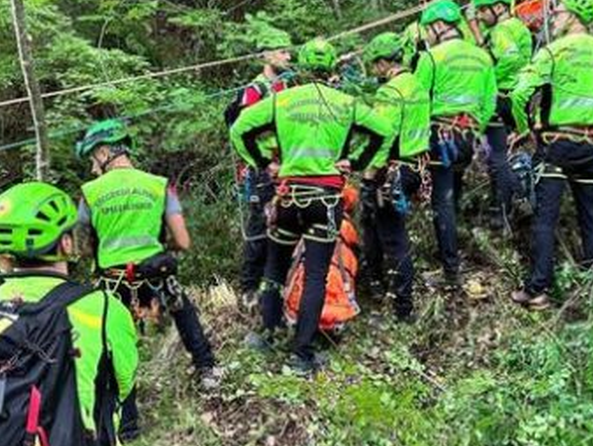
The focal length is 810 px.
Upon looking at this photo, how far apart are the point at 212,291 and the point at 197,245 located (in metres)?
1.30

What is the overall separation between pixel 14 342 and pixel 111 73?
5.02 metres

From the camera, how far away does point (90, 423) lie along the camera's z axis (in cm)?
314

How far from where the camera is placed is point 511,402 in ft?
15.7

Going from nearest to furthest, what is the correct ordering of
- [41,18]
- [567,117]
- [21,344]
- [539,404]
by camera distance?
[21,344] → [539,404] → [567,117] → [41,18]

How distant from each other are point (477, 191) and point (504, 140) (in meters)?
0.61

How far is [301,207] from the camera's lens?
5.57 metres

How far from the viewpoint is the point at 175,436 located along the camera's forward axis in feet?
17.6

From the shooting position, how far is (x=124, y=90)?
278 inches

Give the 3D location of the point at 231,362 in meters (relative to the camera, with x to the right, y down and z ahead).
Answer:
(-0.48, 1.03, 5.99)

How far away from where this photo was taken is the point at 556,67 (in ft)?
19.7

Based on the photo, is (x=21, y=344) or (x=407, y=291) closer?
(x=21, y=344)

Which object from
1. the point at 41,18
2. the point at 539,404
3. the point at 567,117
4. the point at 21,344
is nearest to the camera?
the point at 21,344

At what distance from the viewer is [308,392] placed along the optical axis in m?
5.45

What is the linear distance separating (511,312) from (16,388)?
4.41 metres

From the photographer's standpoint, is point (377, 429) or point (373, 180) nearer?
point (377, 429)

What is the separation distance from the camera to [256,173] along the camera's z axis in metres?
6.83

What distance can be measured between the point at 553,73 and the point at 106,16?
4.20 m

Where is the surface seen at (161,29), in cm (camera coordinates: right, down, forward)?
(-165, -236, 998)

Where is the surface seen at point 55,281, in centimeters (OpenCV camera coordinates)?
(-95, 23, 324)

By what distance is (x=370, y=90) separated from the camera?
230 inches

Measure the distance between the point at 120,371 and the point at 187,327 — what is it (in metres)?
2.36
